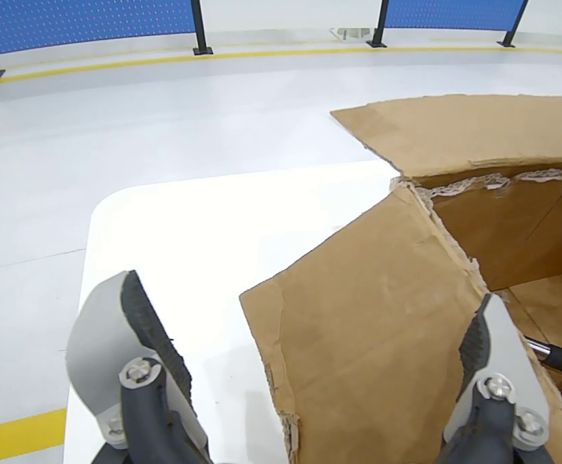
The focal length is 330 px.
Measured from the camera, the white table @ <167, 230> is 0.4 m away.
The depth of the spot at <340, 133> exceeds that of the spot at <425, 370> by 1.7 m.
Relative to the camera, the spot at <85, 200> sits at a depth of 1.4 m.
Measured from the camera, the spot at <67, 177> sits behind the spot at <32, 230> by 0.2 m.
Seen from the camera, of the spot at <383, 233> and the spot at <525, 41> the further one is the spot at <525, 41>.
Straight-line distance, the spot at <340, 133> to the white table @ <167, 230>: 1.6 m.
